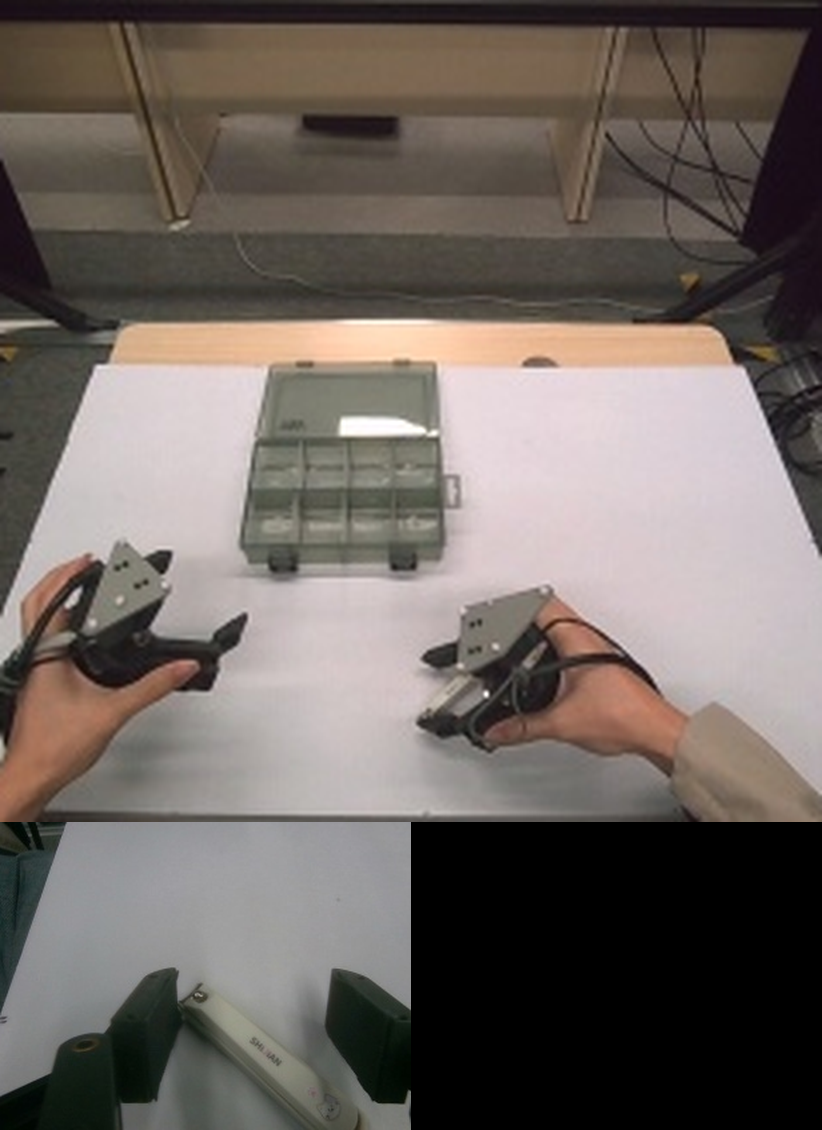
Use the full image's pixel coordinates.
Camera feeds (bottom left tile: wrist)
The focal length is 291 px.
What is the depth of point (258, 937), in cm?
13.1
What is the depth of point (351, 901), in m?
0.140
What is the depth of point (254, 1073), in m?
0.096
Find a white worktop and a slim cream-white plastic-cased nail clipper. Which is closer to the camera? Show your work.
White worktop: at (266, 890), depth ~ 14.4 cm
Slim cream-white plastic-cased nail clipper: at (266, 1058), depth ~ 9.3 cm
Depths: 9.3 < 14.4
Closer: slim cream-white plastic-cased nail clipper
